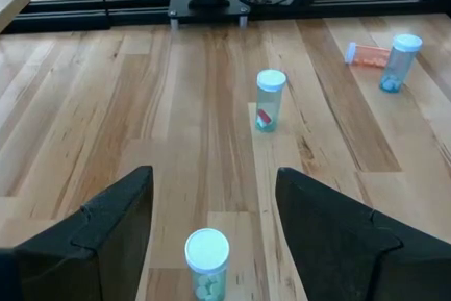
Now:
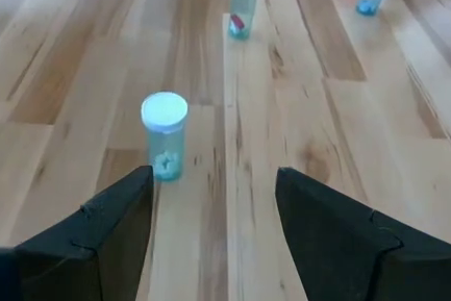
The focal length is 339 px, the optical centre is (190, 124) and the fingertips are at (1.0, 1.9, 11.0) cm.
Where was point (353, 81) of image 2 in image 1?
[387, 172]
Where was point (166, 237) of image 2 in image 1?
out of view
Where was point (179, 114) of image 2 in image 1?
[221, 254]
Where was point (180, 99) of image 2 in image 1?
[219, 234]
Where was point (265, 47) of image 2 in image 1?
[293, 139]
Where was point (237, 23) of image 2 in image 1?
[264, 118]
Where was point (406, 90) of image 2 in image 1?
[444, 179]
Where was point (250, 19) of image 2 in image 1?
[276, 112]
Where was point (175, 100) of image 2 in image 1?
[214, 236]
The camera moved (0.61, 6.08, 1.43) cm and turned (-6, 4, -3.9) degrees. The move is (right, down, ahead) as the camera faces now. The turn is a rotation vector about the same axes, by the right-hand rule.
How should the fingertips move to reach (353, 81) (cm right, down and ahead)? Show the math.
Match in image 1: (387, 172)
Lens distortion: small
Corrected for the turn = (387, 172) rotated by (6, -4, 3.9) degrees = (352, 147)
Parallax in y = 147 - 81 = 66 px
Pixels from centre = 147 - 124 = 23 px
Depth = (focal length × move down - pixels from centre × move ahead) / parallax = (339 × 6.08 - 23 × 1.43) / 66 = (2061.12 - 32.89) / 66 = 2028.23 / 66 = 30.7 cm
Right of the camera = (x - centre x) × depth / focal length = (353 - 190) × 30.7 / 339 = 14.8 cm
Down from the camera = (y - centre y) × depth / focal length = (81 - 124) × 30.7 / 339 = -3.9 cm
Offset = (right, down, depth) - fingertips = (14.8, -3.9, 30.7) - (1.0, 1.9, 11.0) = (13.8, -5.8, 19.7) cm
Between the fingers? no
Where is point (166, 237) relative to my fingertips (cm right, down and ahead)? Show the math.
Match in image 1: out of view, so can't triangulate
Depth ≈ 20.5 cm
Right of the camera = (x - centre x) × depth / focal length = (166 - 190) × 20.5 / 339 = -1.5 cm
Down from the camera = (y - centre y) × depth / focal length = (237 - 124) × 20.5 / 339 = 6.8 cm
Offset = (right, down, depth) - fingertips = (-1.5, 6.8, 20.5) - (1.0, 1.9, 11.0) = (-2.5, 4.9, 9.5) cm
Between the fingers? no
